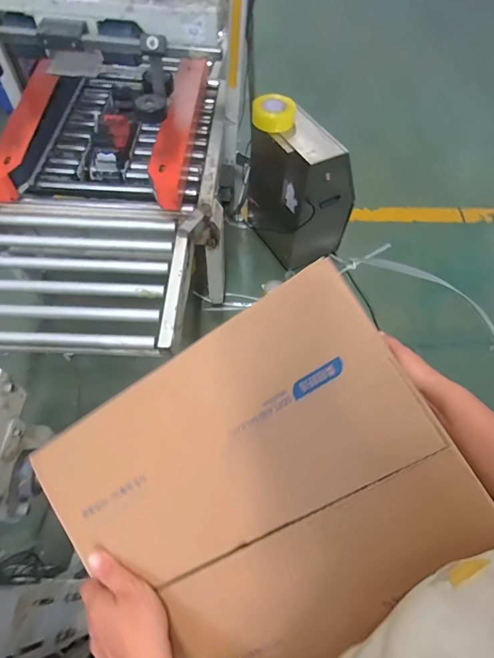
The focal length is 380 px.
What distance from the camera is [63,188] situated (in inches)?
45.50

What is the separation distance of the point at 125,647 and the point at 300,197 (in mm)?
1294

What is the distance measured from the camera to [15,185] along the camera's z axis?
1.07 metres

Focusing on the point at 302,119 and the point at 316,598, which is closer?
the point at 316,598

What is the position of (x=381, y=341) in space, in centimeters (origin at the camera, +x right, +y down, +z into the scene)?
(10.7, 1.0, 30.4)

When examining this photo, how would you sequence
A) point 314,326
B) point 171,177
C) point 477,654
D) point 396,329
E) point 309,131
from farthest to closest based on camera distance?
point 396,329
point 309,131
point 171,177
point 314,326
point 477,654

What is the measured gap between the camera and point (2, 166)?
40.90 inches

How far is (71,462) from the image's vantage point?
37.9cm

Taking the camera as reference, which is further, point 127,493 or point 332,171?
point 332,171

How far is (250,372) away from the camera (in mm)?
333

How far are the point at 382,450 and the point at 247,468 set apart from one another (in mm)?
115

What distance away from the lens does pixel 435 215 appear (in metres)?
1.90

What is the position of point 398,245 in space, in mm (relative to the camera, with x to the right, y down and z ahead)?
(737, -403, 1854)

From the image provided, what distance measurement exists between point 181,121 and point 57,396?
1002 millimetres

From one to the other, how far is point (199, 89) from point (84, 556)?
4.604ft

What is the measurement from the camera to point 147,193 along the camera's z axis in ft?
3.69

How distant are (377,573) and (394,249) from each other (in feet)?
5.82

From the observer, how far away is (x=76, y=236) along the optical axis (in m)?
1.11

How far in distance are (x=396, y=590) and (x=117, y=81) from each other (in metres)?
1.74

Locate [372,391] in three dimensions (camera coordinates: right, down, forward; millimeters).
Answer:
(101, 50, 306)

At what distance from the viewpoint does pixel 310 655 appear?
330 millimetres

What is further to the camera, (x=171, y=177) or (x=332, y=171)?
(x=332, y=171)

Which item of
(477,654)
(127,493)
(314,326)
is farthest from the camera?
(127,493)
